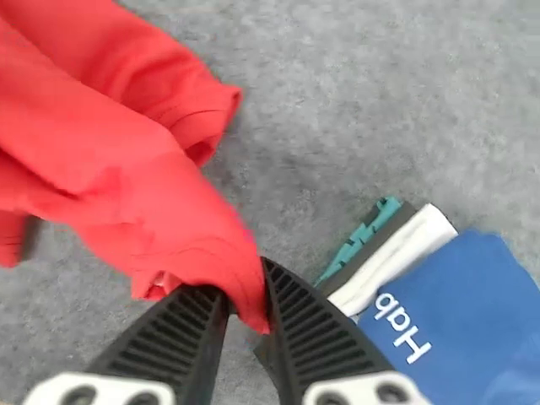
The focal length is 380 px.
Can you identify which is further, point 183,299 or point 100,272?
point 100,272

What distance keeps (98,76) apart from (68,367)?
7.53 inches

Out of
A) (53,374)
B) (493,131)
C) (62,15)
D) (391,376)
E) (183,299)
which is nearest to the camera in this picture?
(391,376)

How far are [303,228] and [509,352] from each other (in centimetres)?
16.4

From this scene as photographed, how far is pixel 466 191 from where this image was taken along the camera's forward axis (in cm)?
35.3

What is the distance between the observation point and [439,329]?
0.842 ft

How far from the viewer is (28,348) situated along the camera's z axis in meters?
0.249

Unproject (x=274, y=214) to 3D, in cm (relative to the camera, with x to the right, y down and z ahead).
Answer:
(-0.3, 0.9, 29.4)

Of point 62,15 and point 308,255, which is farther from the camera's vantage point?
point 308,255

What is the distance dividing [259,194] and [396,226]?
0.110m

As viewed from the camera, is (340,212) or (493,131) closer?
(340,212)

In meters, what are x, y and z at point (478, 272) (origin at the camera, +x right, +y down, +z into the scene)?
(0.137, 0.048, 0.262)

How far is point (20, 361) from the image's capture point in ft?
0.812

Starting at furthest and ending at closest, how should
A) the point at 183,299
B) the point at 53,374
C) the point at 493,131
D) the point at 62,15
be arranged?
the point at 493,131
the point at 53,374
the point at 62,15
the point at 183,299

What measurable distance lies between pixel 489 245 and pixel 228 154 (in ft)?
0.644

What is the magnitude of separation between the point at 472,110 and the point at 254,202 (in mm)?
220

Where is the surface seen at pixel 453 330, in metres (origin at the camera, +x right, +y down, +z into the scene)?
(0.118, 0.086, 0.257)

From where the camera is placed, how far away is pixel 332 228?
0.310 metres

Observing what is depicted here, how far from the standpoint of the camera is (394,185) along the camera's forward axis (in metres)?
0.326

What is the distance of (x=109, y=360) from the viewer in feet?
0.267

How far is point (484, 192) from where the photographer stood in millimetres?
360

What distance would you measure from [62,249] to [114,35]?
0.139 m

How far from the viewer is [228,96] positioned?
0.763ft
